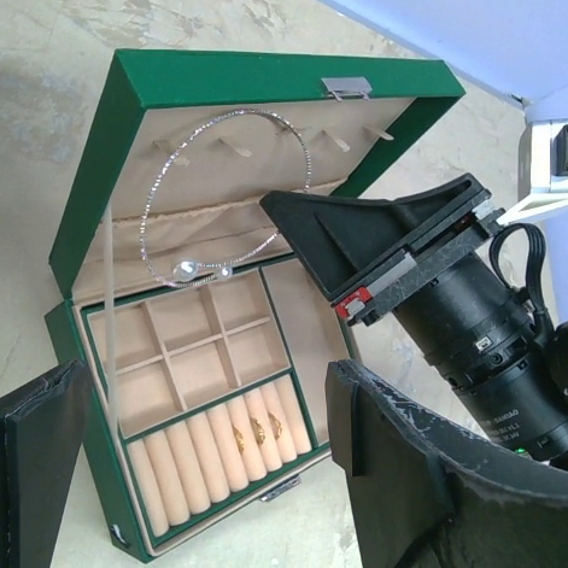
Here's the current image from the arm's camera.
The way the box near (206,428) must go, vertically in the frame, to land at the lid near (331,82) is up.
Carrying the box near (206,428) to the lid near (331,82) means a horizontal move to the right in the frame.
